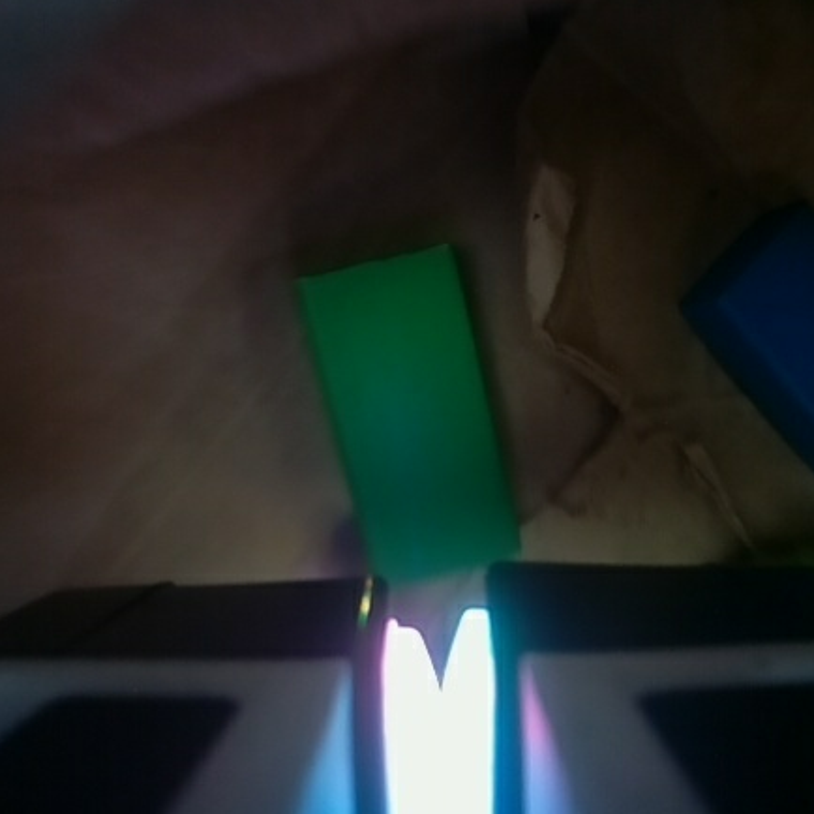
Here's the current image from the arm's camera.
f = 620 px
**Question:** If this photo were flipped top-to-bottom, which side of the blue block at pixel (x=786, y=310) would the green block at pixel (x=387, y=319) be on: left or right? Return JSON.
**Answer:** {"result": "left"}

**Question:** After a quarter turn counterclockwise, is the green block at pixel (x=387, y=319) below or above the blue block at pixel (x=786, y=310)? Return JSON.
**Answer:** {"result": "below"}

